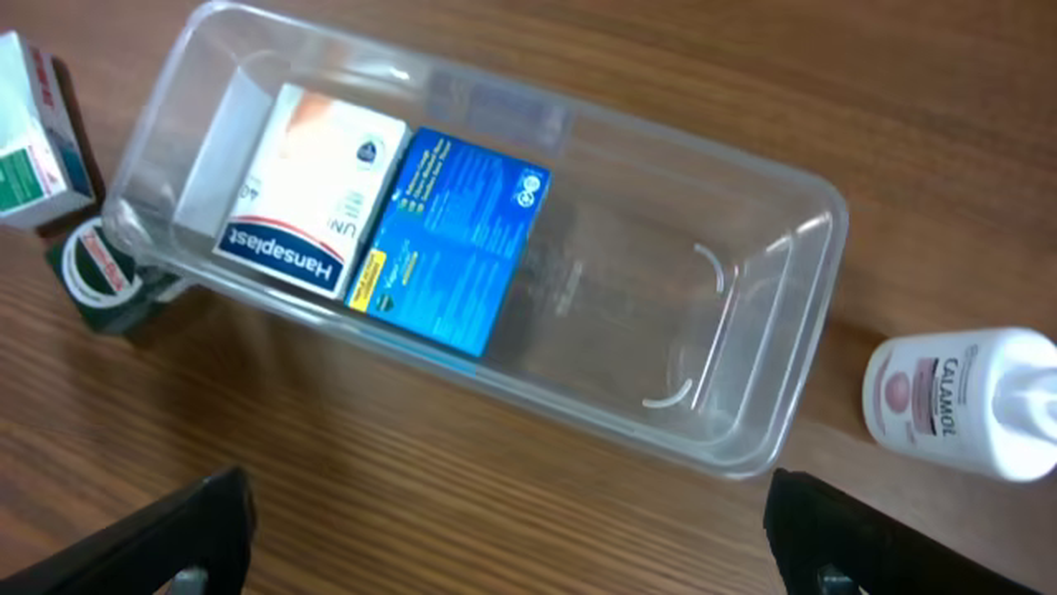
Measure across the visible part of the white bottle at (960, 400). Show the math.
Actual size ≈ 5.9 cm
Edges: (960, 333), (960, 468)
Size in pixels = 468 − 333 = 135 px
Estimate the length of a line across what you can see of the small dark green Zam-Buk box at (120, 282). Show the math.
Actual size ≈ 6.9 cm
Edges: (77, 226), (148, 318)
Size in pixels = √((148 − 77)² + (318 − 226)²) = 116 px
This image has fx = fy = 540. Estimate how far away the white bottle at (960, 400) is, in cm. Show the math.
Distance = focal length × actual size ÷ size in pixels = 540 × 5.9 ÷ 135 = 23.6 cm
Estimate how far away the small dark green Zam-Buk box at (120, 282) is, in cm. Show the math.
Distance = focal length × actual size ÷ size in pixels = 540 × 6.9 ÷ 116 = 32.1 cm
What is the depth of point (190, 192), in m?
0.28
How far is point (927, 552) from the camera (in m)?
0.06
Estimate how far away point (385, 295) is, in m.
0.29
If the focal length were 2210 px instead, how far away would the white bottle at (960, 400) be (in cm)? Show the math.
Distance = focal length × actual size ÷ size in pixels = 2210 × 5.9 ÷ 135 = 96.6 cm
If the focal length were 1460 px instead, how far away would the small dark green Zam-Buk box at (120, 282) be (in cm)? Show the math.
Distance = focal length × actual size ÷ size in pixels = 1460 × 6.9 ÷ 116 = 86.8 cm
